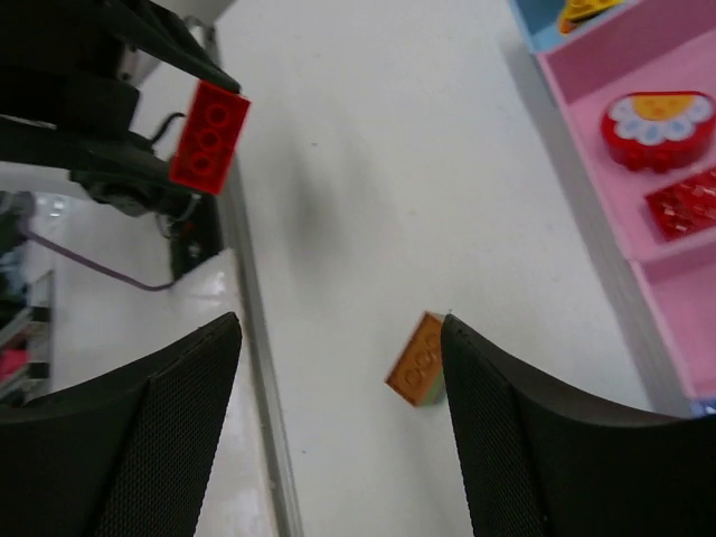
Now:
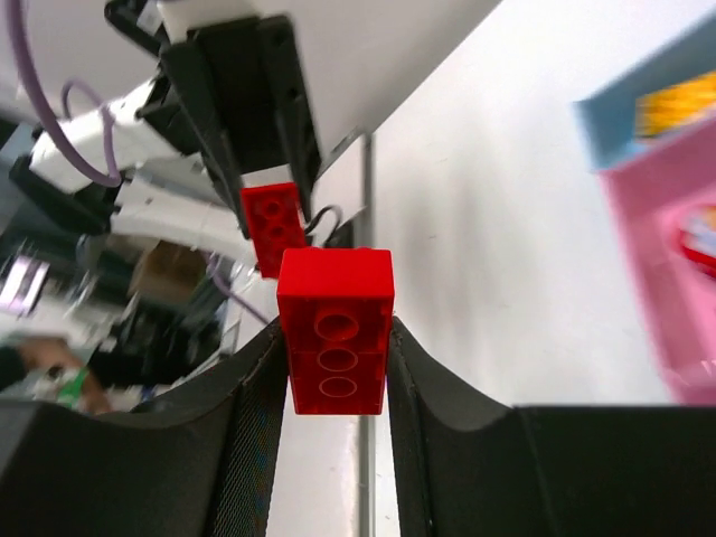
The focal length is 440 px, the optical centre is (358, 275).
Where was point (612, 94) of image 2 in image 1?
out of view
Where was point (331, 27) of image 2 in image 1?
out of view
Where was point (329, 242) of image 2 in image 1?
[175, 159]
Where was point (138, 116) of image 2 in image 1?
out of view
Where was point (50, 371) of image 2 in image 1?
out of view
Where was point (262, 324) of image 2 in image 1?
[92, 268]
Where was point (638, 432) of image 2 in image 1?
on the gripper
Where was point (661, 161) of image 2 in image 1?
[593, 44]
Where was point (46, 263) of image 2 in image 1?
out of view
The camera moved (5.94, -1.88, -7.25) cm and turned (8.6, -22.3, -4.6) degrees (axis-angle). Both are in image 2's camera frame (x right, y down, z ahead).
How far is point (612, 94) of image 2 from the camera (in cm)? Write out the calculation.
In image 1: out of view, so can't triangulate
Depth: about 33.3 cm
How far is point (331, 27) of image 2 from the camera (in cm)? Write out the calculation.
In image 1: out of view, so can't triangulate
Depth: about 71.1 cm
